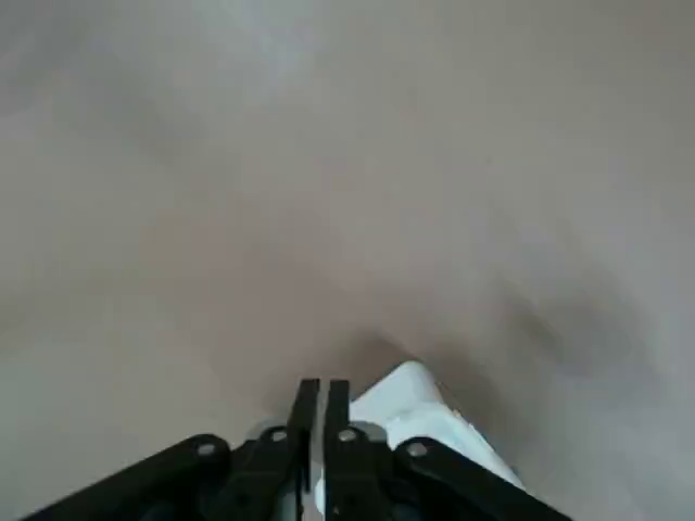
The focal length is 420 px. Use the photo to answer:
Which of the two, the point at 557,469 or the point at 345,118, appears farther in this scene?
the point at 557,469

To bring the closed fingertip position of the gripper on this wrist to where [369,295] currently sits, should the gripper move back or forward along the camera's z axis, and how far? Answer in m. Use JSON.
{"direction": "forward", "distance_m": 0.293}

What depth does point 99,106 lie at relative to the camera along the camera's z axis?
0.40 m

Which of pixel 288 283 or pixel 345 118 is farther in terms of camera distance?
pixel 288 283

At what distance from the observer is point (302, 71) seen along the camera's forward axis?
39.7 centimetres

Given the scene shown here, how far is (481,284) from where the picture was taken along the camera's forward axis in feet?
1.47

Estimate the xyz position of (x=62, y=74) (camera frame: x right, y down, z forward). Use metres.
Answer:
(-0.270, -0.181, 0.393)

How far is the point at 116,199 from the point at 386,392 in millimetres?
336

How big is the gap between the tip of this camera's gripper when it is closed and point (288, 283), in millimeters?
295

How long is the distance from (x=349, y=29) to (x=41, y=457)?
57.7cm

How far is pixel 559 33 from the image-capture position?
0.39 meters

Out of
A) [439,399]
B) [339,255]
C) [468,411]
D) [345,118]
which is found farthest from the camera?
[468,411]

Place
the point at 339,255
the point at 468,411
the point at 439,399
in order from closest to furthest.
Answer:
the point at 439,399 < the point at 339,255 < the point at 468,411

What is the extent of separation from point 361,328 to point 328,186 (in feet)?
0.51

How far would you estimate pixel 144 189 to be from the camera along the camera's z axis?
1.375 feet

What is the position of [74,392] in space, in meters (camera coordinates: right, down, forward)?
(-0.308, 0.141, 0.468)

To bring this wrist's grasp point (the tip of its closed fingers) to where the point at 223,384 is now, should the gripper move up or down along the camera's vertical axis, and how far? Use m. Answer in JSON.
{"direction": "down", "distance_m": 0.082}

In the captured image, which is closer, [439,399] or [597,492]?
[439,399]

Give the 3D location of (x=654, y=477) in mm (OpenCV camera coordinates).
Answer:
(372, 257, 510)

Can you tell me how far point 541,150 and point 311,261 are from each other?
25.7cm

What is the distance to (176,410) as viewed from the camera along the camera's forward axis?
1.561ft

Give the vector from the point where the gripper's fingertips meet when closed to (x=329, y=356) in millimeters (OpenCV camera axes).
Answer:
(-13, 48, 308)

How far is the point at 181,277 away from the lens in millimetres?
440

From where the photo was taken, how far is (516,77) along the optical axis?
1.317 feet

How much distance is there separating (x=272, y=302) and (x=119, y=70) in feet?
0.87

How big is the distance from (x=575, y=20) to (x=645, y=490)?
0.54m

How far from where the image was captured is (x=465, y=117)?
1.343 ft
